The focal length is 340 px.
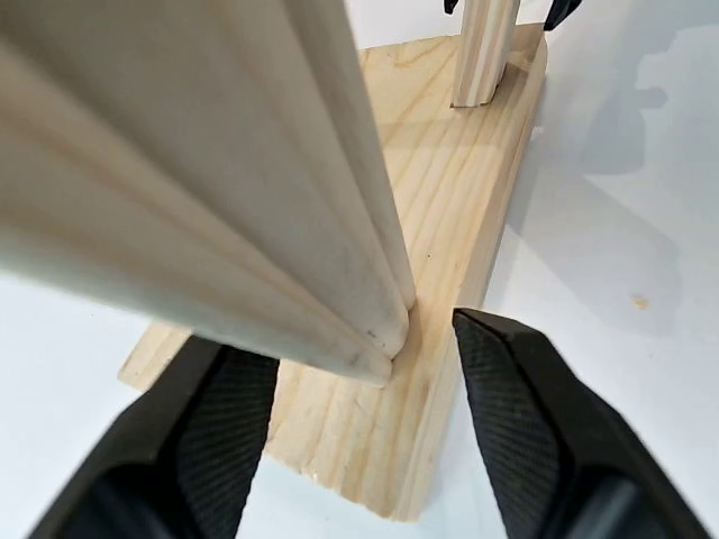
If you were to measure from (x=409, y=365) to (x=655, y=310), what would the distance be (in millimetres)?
91

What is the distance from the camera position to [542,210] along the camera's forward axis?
15.4 centimetres

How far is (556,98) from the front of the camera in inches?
7.33

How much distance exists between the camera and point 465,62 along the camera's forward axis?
6.64 inches

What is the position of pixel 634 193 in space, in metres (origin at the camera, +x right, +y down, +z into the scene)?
(0.114, -0.043, 0.145)

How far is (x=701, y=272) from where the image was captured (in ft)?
0.401

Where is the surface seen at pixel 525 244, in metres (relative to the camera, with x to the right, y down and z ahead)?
(0.069, -0.022, 0.148)

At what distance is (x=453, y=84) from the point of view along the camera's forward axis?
18.4cm

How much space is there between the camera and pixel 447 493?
0.353 feet

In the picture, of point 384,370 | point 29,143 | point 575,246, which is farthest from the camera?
point 575,246

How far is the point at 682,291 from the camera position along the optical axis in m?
0.122

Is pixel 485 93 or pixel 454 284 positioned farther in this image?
pixel 485 93

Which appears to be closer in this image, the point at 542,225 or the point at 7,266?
the point at 7,266

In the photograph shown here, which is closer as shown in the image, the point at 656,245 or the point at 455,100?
the point at 656,245

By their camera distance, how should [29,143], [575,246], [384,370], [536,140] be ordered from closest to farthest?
[29,143] < [384,370] < [575,246] < [536,140]

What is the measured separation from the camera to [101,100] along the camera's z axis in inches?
1.59

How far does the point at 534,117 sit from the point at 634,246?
9.1 centimetres

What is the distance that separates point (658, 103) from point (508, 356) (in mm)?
184

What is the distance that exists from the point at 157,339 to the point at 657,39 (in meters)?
0.313

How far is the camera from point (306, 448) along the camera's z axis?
0.391ft

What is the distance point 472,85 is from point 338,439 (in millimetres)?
180

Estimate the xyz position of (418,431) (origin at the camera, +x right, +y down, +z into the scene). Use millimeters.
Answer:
(17, 44, 110)
